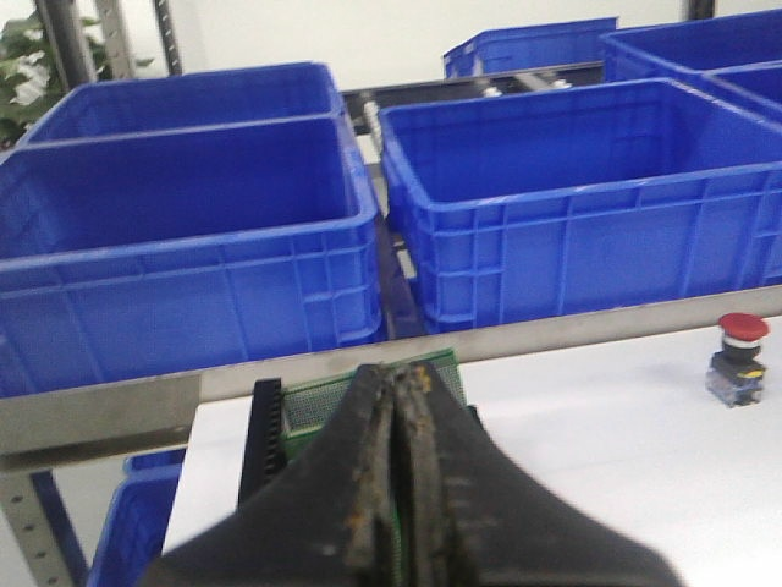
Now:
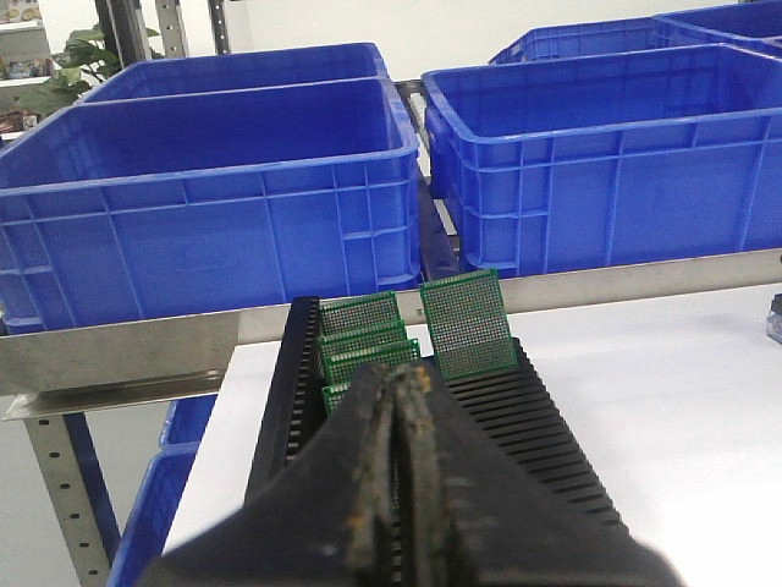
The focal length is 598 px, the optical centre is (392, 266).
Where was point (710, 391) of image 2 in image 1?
[653, 455]
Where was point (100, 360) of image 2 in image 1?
[59, 425]
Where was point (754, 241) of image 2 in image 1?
[696, 284]
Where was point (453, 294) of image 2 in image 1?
hidden
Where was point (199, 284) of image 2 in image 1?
[159, 348]
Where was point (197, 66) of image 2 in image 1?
[145, 89]
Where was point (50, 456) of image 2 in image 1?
[13, 501]
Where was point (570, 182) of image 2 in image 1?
[522, 241]
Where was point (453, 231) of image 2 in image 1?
[412, 273]
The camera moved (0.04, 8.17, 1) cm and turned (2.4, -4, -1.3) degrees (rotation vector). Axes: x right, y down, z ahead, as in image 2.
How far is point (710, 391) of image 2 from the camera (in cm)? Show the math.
In image 1: (653, 455)
Lens distortion: small
Without the rotation = (653, 455) rotated by (-2.4, 4, 1.3) degrees = (704, 497)
Parallax in y = 497 - 391 = 106 px
Pixels from centre = 497 - 266 = 231 px
Depth = (focal length * move down - pixels from centre * move ahead) / parallax = (598 * 8.17 - 231 * 1) / 106 = (4885.66 - 231) / 106 = 4654.66 / 106 = 43.9 cm
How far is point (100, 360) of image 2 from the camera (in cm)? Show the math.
In image 1: (59, 425)
Lens distortion: small
Without the rotation = (59, 425) rotated by (-2.4, 4, 1.3) degrees = (105, 439)
Parallax in y = 439 - 360 = 79 px
Pixels from centre = 439 - 266 = 173 px
Depth = (focal length * move down - pixels from centre * move ahead) / parallax = (598 * 8.17 - 173 * 1) / 79 = (4885.66 - 173) / 79 = 4712.66 / 79 = 59.7 cm
